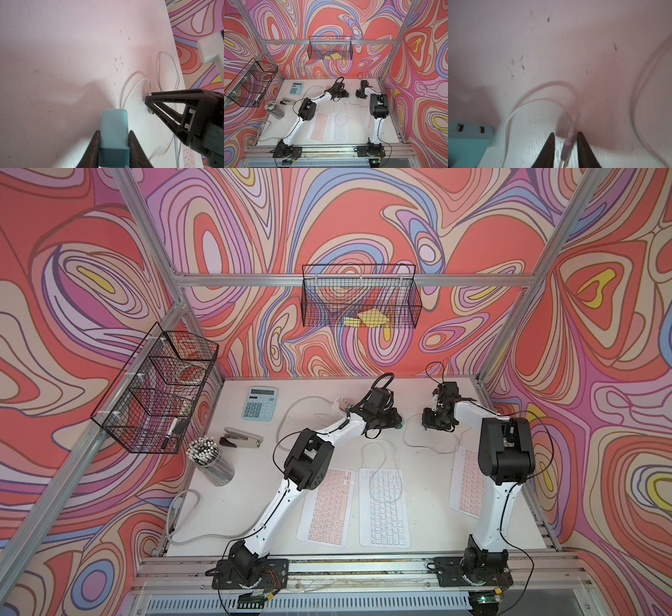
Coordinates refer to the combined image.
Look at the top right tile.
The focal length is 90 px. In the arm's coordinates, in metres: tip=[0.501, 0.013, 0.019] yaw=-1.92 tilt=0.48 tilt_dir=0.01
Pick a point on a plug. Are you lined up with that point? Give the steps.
Plug: at (568, 146)
Going straight down, the gripper lands at: (568, 136)
Error right in the picture ≈ 0.001 m
Error up in the picture ≈ -0.008 m
Picture right, in the arm's axes = (cos(yaw), sin(yaw)) = (cos(-1.92), sin(-1.92)) = (-0.342, -0.940)
Picture up, in the arm's axes = (-sin(yaw), cos(yaw)) = (0.940, -0.342)
Move = error right × picture right + error up × picture up = 0.001 × (-0.342, -0.940) + (-0.008) × (0.940, -0.342) = (-0.008, 0.002) m
Goal = tip + move = (0.501, 0.013) + (-0.008, 0.002) = (0.493, 0.015) m
Distance to move = √((-0.008)² + 0.002²) = 0.008 m
Lined up (within 0.02 m)? 0.008 < 0.02, so yes
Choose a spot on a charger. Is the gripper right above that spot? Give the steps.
Charger: at (463, 138)
Going straight down, the gripper lands at: (568, 136)
Error right in the picture ≈ -0.101 m
Error up in the picture ≈ -0.001 m
Picture right, in the arm's axes = (cos(yaw), sin(yaw)) = (cos(-1.92), sin(-1.92)) = (-0.342, -0.940)
Picture up, in the arm's axes = (-sin(yaw), cos(yaw)) = (0.940, -0.342)
Move = error right × picture right + error up × picture up = -0.101 × (-0.342, -0.940) + (-0.001) × (0.940, -0.342) = (0.034, 0.095) m
Goal = tip + move = (0.501, 0.013) + (0.034, 0.095) = (0.535, 0.108) m
Distance to move = √(0.034² + 0.095²) = 0.101 m
Lined up (within 0.02 m)? 0.101 ≥ 0.02, so no
